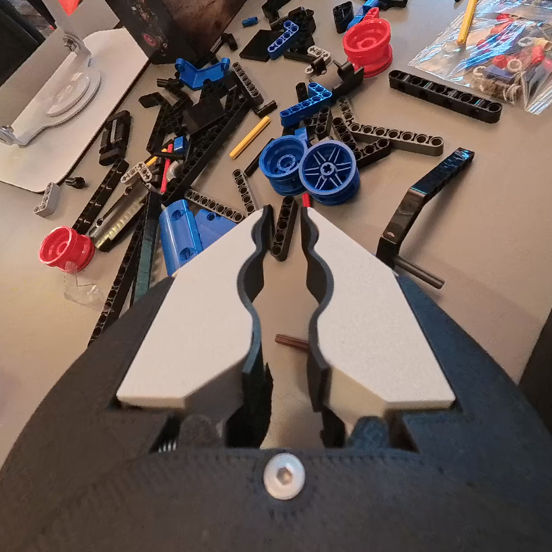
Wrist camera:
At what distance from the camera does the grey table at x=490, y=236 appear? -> Depth: 14.9 cm.
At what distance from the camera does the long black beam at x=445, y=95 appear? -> Depth: 17.5 cm.
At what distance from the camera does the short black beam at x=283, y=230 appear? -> Depth: 18.6 cm.
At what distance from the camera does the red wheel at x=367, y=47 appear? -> Depth: 19.3 cm.
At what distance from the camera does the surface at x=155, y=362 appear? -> Depth: 7.3 cm.
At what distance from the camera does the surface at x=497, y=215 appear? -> Depth: 15.1 cm.
